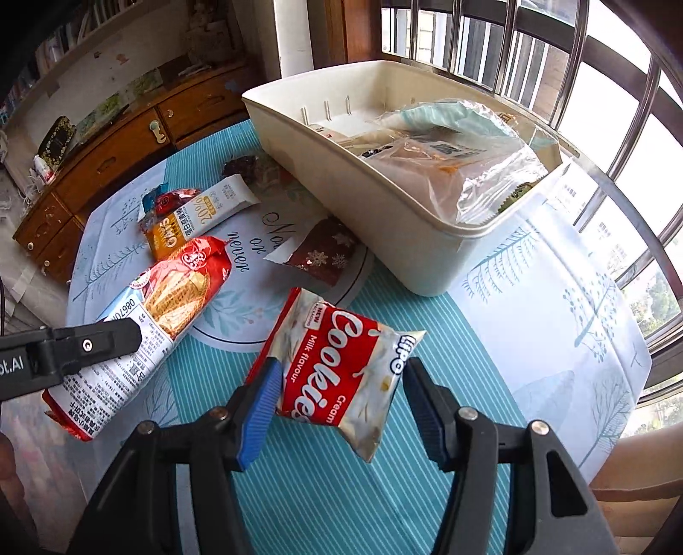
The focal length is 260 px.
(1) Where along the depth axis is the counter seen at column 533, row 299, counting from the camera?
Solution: Approximately 187 mm.
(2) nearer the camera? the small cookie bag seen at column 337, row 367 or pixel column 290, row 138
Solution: The small cookie bag seen at column 337, row 367.
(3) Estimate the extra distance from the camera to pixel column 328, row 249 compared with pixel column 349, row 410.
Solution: Approximately 93 mm.
